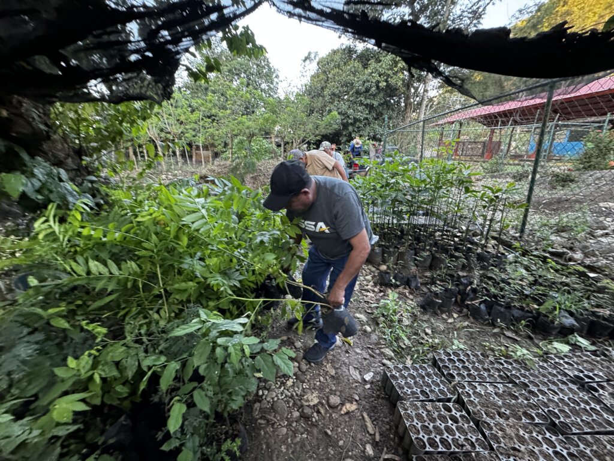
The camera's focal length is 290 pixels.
From where this photo was taken, how far away is the metal fence post near (537, 158), in cm?
=> 333.4 cm
If I drew a straight line from the spot at (605, 38) to the spot at (179, 12), how long would it be, in cm?
=> 157.9 cm
Taking depth into account, what's the distance between the blue jeans near (318, 283) and the metal fence post near (537, 158), in cm?
=> 303.6 cm
How far is the blue jeans from me, looking through this camera, in cm?
=> 218.8 cm
Give the depth of the spot at (551, 44) relative to the camera. (Unit: cm)
=> 108.7 cm
What's the spatial distance between the spot at (558, 0) and the spot at (551, 44), in cm?
=> 14.3 cm
camera to the spot at (605, 38) distance pls
(Unit: cm)
=> 106.6 cm
Estimate the distance between the camera and the spot at (179, 12). (Unit: cm)
=> 112.1 cm
